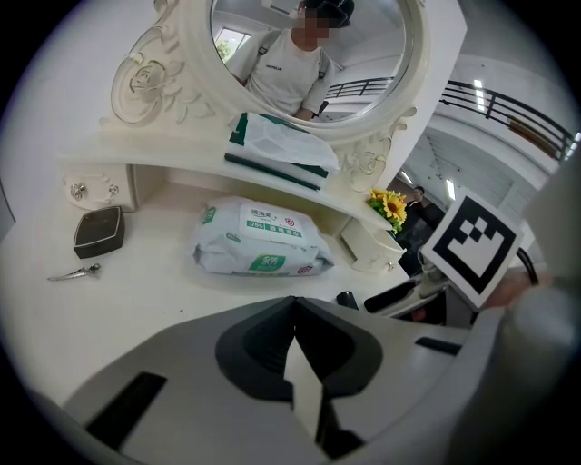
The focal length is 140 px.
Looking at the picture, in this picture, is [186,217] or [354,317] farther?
[186,217]

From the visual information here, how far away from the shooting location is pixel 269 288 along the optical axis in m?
0.158

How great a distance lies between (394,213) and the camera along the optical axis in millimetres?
355

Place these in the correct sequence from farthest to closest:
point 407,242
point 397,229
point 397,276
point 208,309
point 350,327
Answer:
point 407,242, point 397,229, point 397,276, point 208,309, point 350,327

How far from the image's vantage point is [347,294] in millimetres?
175

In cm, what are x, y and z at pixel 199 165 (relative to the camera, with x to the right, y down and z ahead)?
(-10.9, -7.6, 13.2)

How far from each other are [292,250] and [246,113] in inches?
7.93

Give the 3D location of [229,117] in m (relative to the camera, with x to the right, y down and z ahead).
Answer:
(-0.106, -0.190, 0.177)

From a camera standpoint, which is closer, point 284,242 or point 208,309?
point 208,309

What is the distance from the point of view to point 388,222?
360 mm

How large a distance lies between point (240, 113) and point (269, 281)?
0.861 ft

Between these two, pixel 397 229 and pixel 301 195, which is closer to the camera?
pixel 301 195

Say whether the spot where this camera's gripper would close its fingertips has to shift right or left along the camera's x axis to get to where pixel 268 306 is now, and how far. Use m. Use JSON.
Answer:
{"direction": "left", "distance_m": 0.025}

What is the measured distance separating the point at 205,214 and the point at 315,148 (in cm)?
18.9

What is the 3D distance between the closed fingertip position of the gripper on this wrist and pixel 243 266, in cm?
6.2

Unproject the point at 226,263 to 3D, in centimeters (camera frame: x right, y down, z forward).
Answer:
(-6.5, 3.2, 12.4)

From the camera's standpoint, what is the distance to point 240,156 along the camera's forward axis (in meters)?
0.162

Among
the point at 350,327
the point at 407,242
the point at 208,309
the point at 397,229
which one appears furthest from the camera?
the point at 407,242

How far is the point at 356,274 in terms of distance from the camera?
9.98 inches

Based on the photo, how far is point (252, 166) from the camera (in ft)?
0.580

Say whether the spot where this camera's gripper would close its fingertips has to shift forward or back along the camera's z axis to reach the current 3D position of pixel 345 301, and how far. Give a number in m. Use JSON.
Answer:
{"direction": "forward", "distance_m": 0.058}

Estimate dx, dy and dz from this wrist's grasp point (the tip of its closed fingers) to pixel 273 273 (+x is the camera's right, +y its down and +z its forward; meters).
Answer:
(-0.030, -0.006, 0.040)

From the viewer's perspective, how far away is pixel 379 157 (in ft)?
1.045

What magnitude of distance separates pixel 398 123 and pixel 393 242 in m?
0.322

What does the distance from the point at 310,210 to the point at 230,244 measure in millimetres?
280

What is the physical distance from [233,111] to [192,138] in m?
0.088

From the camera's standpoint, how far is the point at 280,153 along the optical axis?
0.167 m
